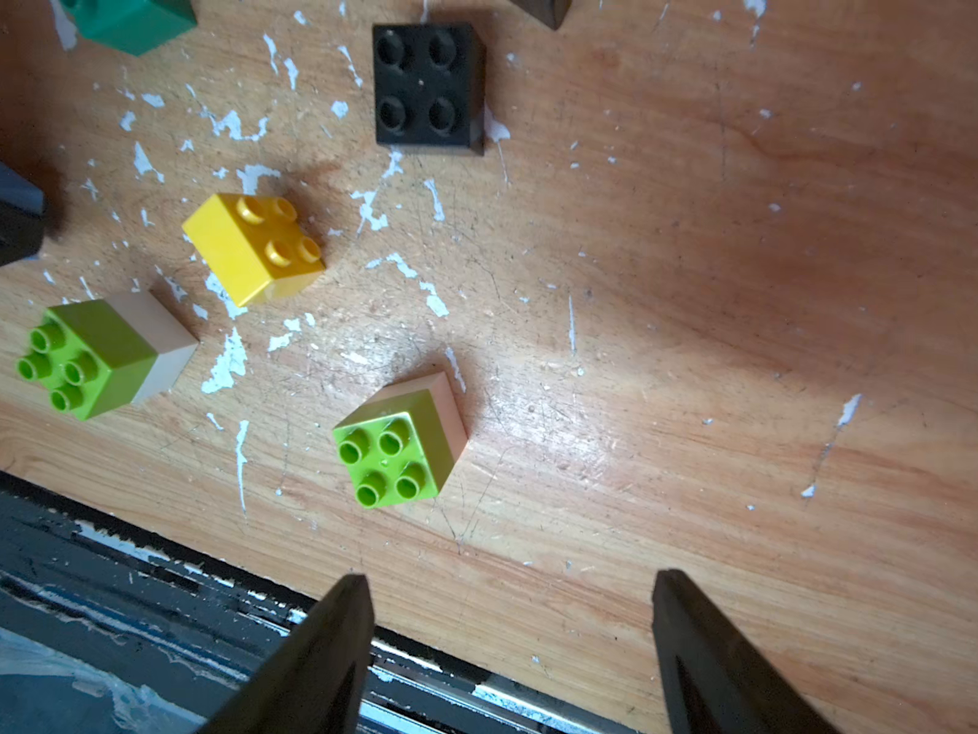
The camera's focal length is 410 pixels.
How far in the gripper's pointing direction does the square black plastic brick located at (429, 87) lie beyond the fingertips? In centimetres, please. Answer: approximately 8.8 cm
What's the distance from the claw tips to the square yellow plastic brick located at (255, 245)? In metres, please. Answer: approximately 0.134 m
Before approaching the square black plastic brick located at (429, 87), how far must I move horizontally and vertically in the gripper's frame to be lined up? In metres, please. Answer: left: 0.027 m; up: 0.101 m
